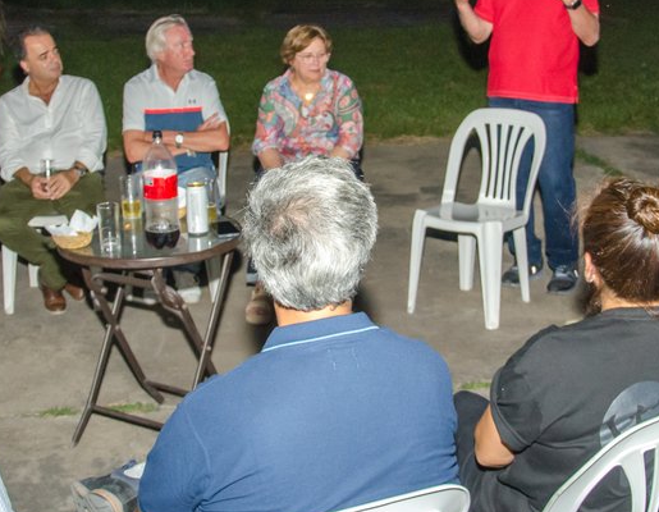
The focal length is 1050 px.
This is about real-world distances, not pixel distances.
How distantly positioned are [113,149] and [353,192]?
242 inches

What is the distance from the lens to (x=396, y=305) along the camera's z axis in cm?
497

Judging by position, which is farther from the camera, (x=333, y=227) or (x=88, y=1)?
(x=88, y=1)

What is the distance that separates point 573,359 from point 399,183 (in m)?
4.87

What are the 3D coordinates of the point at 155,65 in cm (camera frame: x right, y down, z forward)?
(-84, -91, 498)

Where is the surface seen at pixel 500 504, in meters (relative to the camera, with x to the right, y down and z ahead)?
(0.39, 0.56, 2.47)

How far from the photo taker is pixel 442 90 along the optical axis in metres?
10.6

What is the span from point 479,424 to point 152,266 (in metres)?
1.56

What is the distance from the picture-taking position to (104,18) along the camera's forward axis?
62.2 feet

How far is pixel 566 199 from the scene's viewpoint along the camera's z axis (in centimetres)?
506

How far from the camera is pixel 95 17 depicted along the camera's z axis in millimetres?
19154

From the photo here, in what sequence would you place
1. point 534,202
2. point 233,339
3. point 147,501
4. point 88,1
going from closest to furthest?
1. point 147,501
2. point 233,339
3. point 534,202
4. point 88,1

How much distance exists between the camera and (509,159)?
5.00 meters

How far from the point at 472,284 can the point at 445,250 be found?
2.01 ft

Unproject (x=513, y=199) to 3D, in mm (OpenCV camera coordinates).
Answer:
(873, -273, 5031)

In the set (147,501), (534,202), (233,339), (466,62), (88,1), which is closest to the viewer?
(147,501)

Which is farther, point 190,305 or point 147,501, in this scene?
point 190,305

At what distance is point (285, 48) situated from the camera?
4.84m

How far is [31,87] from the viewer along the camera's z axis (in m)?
4.92

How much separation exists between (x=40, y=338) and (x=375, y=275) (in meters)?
1.68

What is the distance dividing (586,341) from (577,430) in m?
0.19

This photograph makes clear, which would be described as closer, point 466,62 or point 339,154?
point 339,154

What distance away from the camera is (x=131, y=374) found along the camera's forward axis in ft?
14.0
